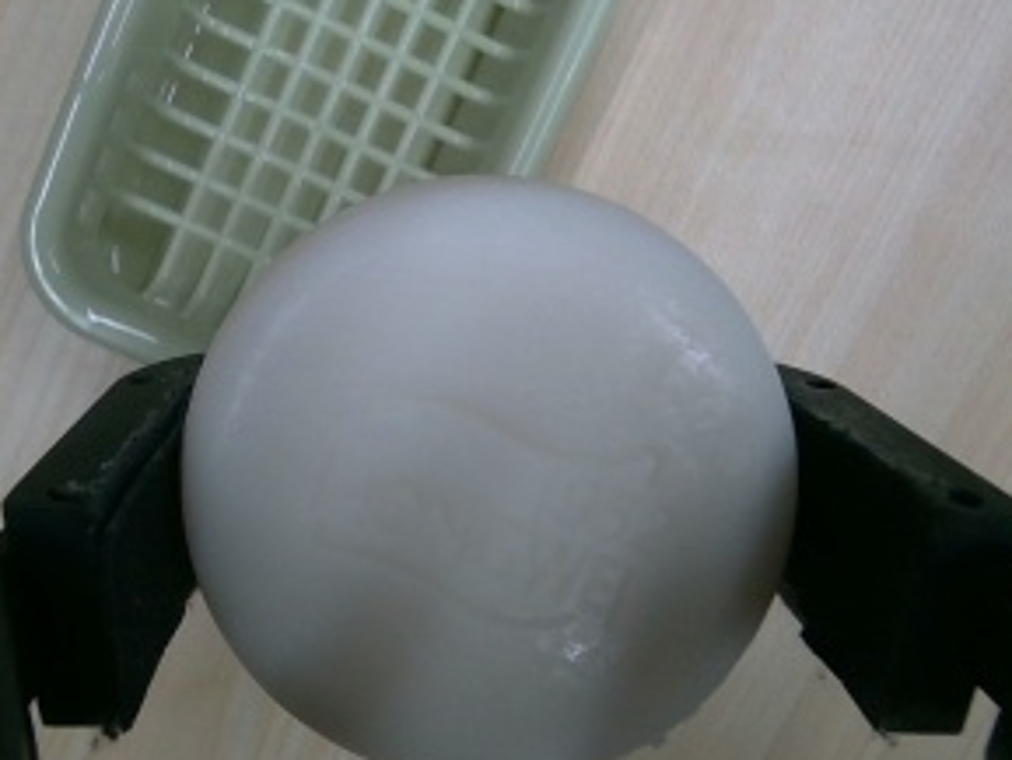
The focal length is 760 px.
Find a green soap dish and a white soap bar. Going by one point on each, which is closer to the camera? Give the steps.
Green soap dish: at (316, 68), depth ≈ 15.9 cm
White soap bar: at (488, 474), depth ≈ 7.2 cm
Compare the depths: 7.2 < 15.9
Answer: white soap bar
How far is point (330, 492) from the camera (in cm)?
7.3
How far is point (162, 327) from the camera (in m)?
0.147
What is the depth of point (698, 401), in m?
0.072
